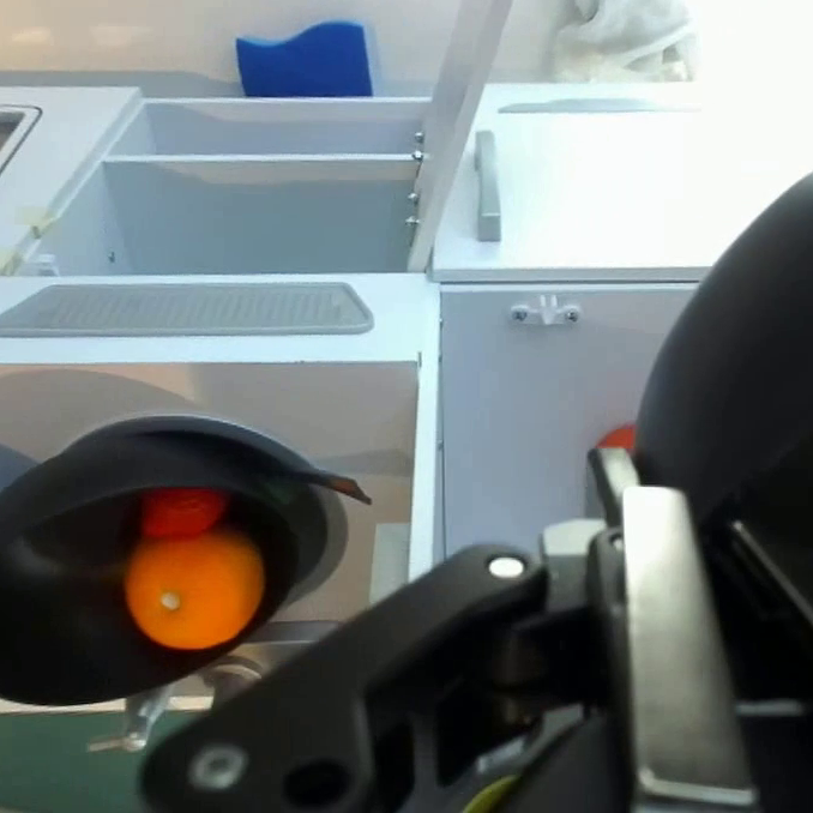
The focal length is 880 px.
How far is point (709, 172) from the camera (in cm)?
59.9
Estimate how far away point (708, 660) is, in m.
0.09
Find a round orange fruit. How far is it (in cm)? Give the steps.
Location: (192, 574)
Endpoints: (127, 601), (264, 580)
Span in pixels = √((264 - 127)² + (601 - 580)²) = 139 px
Real span ≈ 7.2 cm
Distance from the camera = focal length · real span / span in pixels = 880 · 7.2 / 139 = 45.6 cm
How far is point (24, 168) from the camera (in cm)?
60.1
